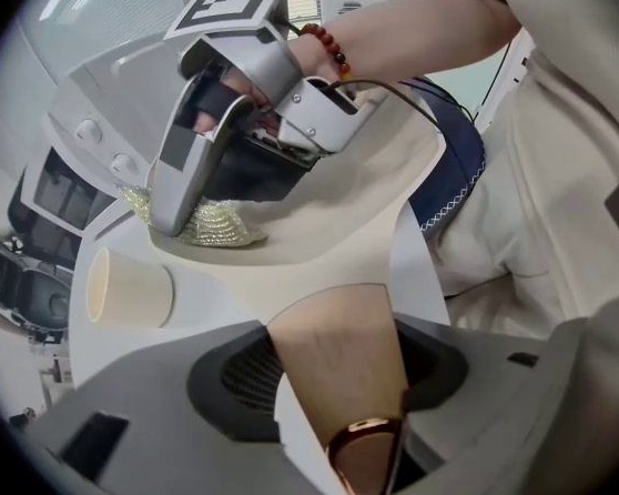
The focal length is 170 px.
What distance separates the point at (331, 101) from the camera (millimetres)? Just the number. 75
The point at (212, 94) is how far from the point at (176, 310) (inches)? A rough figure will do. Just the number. 9
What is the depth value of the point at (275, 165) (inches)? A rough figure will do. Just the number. 5
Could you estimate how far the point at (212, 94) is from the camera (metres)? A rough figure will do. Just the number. 0.06
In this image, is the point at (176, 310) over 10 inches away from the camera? No
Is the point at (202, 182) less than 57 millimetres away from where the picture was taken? No
